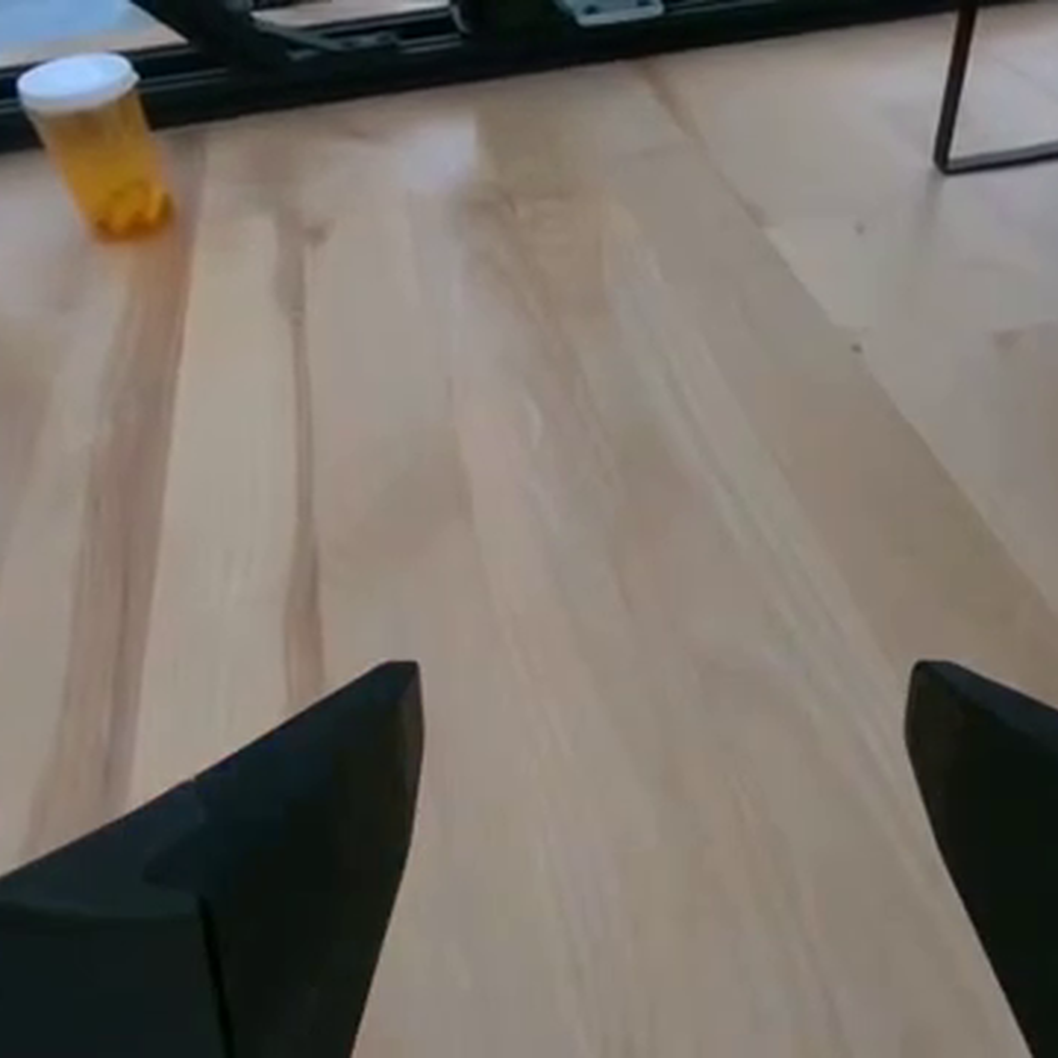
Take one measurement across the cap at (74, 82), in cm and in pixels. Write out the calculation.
Real span ≈ 4.4 cm
Edges: (22, 93), (134, 71)
Apparent span = √((134 − 22)² + (93 − 71)²) = 114 px
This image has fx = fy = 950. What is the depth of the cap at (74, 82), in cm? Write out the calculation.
Depth = focal length × real span ÷ apparent span = 950 × 4.4 ÷ 114 = 36.7 cm
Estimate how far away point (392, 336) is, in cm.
35.3
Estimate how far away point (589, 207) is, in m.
0.414
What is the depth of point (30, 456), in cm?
31.5
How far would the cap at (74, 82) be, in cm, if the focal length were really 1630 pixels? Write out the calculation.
Depth = focal length × real span ÷ apparent span = 1630 × 4.4 ÷ 114 = 62.9 cm
